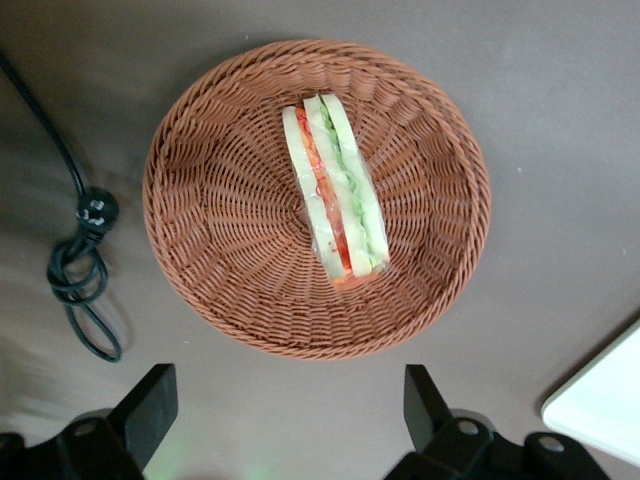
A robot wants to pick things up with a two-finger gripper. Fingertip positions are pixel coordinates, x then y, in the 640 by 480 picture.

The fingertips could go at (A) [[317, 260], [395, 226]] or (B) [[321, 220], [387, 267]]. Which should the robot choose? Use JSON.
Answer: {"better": "A", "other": "slips"}

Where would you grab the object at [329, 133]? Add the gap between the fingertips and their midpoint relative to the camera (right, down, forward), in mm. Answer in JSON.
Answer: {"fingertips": [[301, 237], [398, 228]], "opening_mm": 68, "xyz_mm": [19, -9, 273]}

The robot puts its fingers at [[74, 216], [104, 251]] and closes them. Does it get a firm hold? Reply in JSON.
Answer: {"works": true}

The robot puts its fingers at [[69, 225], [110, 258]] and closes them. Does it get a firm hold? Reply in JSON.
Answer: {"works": true}

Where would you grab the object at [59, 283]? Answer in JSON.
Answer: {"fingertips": [[68, 223], [124, 238]]}

